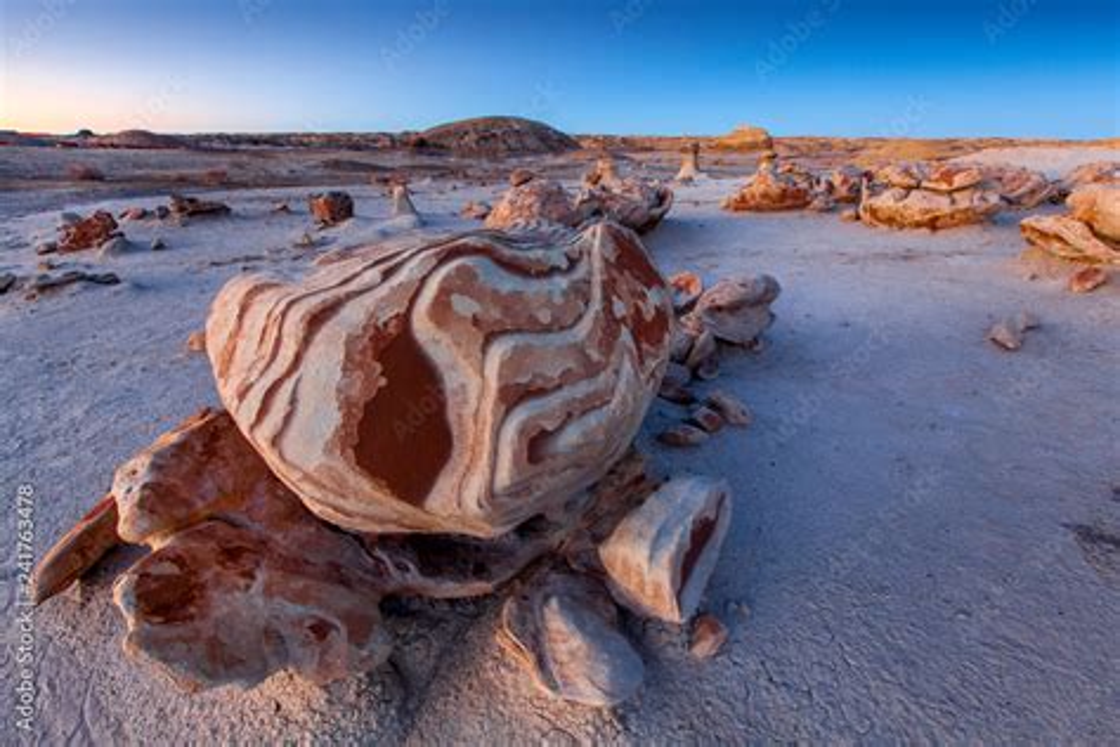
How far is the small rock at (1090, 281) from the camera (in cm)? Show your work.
Edges: (1067, 279), (1108, 279)
Physical span ≈ 26.4 cm
Span in the image = 1108 − 1067 = 41 px
Focal length ≈ 640 px
Depth = focal length × physical span ÷ span in the image = 640 × 26.4 ÷ 41 = 412.1 cm
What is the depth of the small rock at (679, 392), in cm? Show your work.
Edges: (657, 392), (696, 397)
Physical span ≈ 18.2 cm
Span in the image = √((696 − 657)² + (397 − 392)²) = 39 px
Depth = focal length × physical span ÷ span in the image = 640 × 18.2 ÷ 39 = 298.7 cm
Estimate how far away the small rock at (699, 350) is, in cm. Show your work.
Edges: (712, 333), (691, 371)
Physical span ≈ 22.4 cm
Span in the image = √((712 − 691)² + (371 − 333)²) = 43 px
Depth = focal length × physical span ÷ span in the image = 640 × 22.4 ÷ 43 = 333.4 cm
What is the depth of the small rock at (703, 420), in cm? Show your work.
Edges: (690, 410), (723, 426)
Physical span ≈ 15.4 cm
Span in the image = √((723 − 690)² + (426 − 410)²) = 37 px
Depth = focal length × physical span ÷ span in the image = 640 × 15.4 ÷ 37 = 266.4 cm
